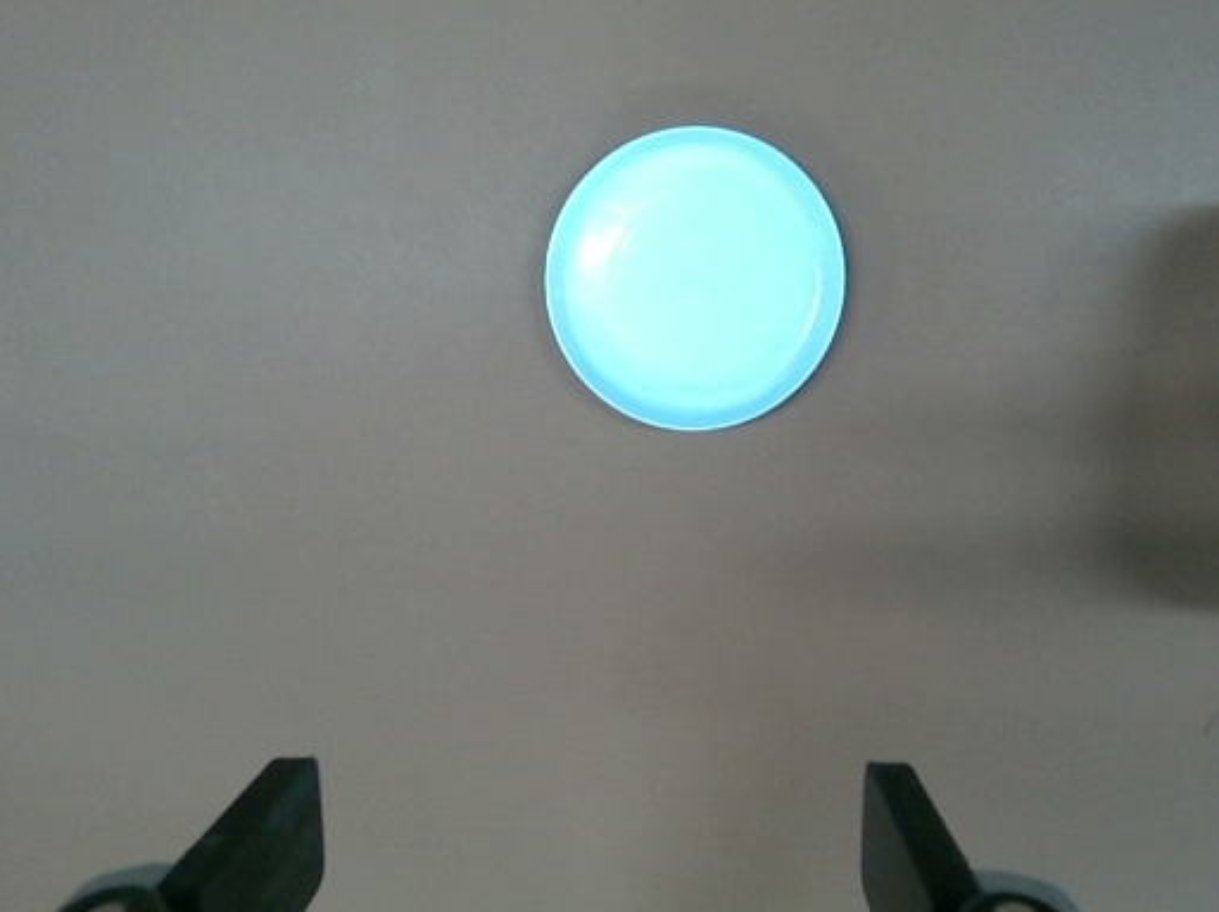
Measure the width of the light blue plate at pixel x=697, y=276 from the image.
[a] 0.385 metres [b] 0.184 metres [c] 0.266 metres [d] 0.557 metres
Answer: [b] 0.184 metres
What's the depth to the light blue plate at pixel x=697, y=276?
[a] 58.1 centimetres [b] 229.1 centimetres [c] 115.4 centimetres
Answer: [a] 58.1 centimetres
